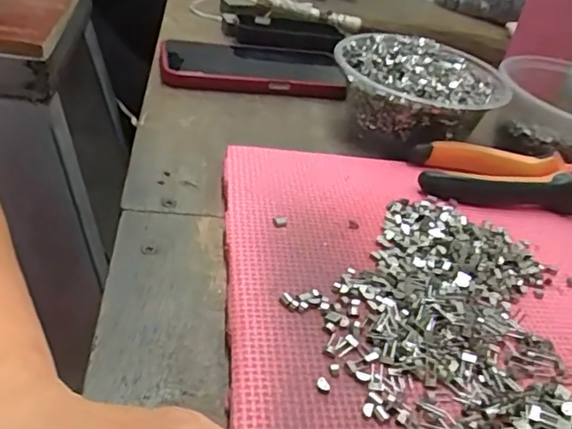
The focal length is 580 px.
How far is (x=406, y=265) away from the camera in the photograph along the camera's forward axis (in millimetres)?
314

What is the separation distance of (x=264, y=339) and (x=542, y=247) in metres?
0.200

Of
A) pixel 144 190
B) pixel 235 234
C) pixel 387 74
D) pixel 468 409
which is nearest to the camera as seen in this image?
pixel 468 409

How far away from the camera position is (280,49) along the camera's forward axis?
0.552 metres

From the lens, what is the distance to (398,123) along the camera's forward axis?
424 millimetres

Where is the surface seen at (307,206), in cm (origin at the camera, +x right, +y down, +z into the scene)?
(1.3, -0.5, 34.9)

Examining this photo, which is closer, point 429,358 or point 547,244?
point 429,358

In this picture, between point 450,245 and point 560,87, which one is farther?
point 560,87

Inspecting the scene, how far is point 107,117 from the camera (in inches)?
37.14

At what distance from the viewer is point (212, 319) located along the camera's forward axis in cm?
28.5

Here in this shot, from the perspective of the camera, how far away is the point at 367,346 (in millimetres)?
264

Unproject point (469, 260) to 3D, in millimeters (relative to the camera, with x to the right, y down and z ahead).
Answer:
(101, 25, 316)

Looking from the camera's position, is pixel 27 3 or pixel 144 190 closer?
pixel 144 190

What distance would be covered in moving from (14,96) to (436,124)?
0.458m

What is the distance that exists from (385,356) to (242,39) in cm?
39.3

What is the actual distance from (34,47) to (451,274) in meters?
0.496

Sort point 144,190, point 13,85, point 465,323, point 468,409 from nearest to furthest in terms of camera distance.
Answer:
point 468,409, point 465,323, point 144,190, point 13,85

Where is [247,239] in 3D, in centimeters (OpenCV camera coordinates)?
(-2.1, 1.4, 31.5)

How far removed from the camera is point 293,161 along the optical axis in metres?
0.391

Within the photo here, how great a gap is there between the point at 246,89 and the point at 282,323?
0.277 meters

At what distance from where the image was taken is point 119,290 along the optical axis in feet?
0.940

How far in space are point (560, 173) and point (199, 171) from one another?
242mm

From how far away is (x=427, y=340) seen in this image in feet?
0.887
